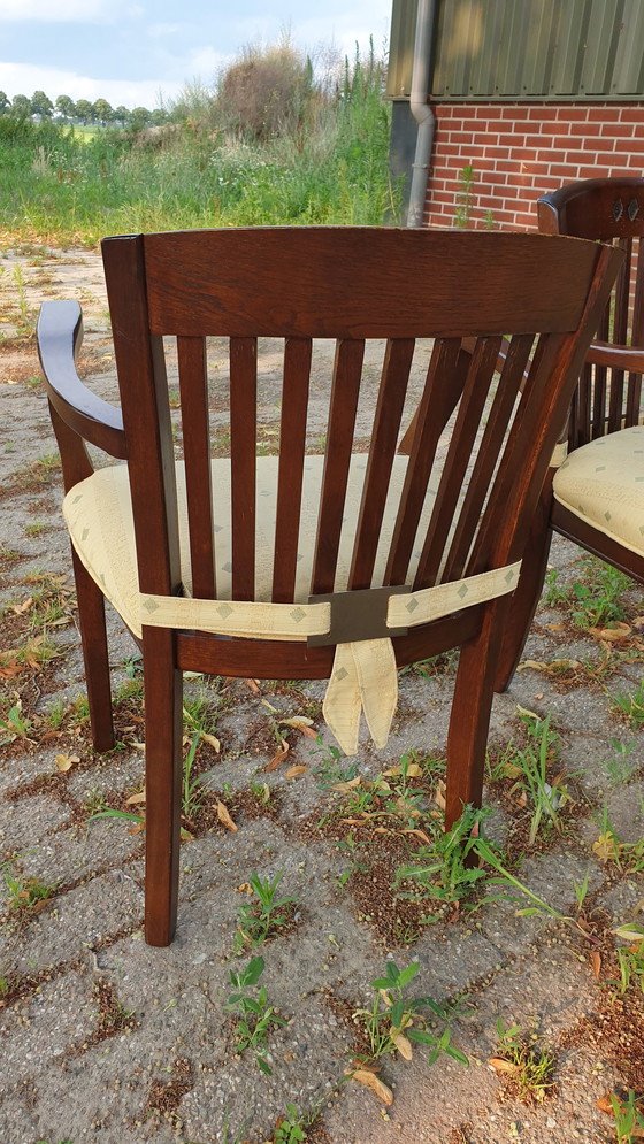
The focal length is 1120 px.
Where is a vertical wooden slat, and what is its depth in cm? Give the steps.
Location: (291, 465)
Edges: (282, 603), (298, 338)
Size in the image = √((298 - 282)² + (603 - 338)²) = 265 px
Physical size ≈ 28.7 cm
Distance = focal length · physical size / size in the image = 1120 · 28.7 / 265 = 121.3 cm
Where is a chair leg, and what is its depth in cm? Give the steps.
Location: (161, 784)
Edges: (161, 628), (161, 943)
Size in the image = 943 - 628 = 315 px
Physical size ≈ 39.7 cm
Distance = focal length · physical size / size in the image = 1120 · 39.7 / 315 = 141.2 cm
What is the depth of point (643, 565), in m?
1.619
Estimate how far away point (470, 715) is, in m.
1.543
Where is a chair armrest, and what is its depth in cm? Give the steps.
Location: (69, 383)
Edges: (43, 304), (112, 455)
Size in the image = √((112 - 43)² + (455 - 304)²) = 166 px
Physical size ≈ 21.6 cm
Distance = focal length · physical size / size in the image = 1120 · 21.6 / 166 = 145.7 cm
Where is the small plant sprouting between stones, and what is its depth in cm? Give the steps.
Location: (537, 777)
Edges: (534, 843), (535, 718)
Size in the image = √((535 - 534)² + (843 - 718)²) = 125 px
Physical size ≈ 20.0 cm
Distance = focal length · physical size / size in the image = 1120 · 20.0 / 125 = 179.2 cm
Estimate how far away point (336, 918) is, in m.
1.559
